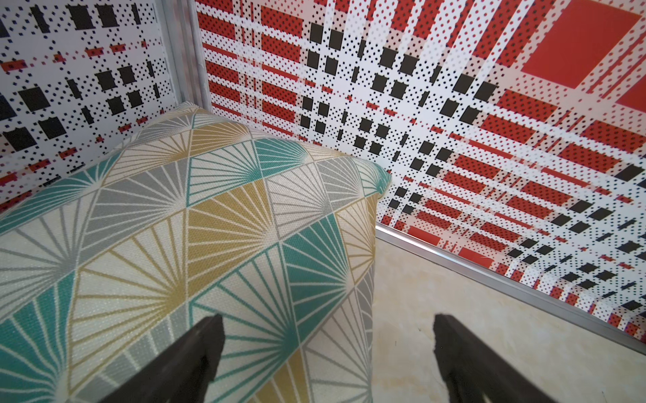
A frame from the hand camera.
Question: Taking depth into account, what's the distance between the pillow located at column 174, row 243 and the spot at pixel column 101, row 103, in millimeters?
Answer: 300 millimeters.

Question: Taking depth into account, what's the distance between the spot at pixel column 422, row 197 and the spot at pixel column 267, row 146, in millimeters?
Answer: 322 millimeters.

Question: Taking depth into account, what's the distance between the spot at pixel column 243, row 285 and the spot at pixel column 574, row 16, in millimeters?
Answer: 417 millimeters.

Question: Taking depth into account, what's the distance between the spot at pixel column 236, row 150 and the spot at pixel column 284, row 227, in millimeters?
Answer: 114 millimeters.

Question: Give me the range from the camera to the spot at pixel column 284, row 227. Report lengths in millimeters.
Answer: 207 millimeters.

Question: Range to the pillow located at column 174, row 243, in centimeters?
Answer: 17.2 centimeters.

